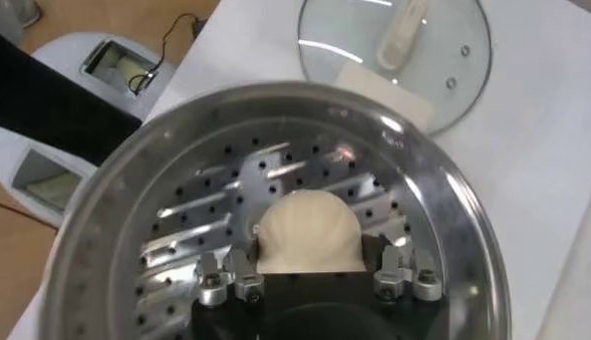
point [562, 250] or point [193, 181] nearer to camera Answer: point [193, 181]
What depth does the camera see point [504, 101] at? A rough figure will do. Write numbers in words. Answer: four hundred seventy-one millimetres
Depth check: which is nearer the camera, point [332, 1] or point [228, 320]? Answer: point [228, 320]
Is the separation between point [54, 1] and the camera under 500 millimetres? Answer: no
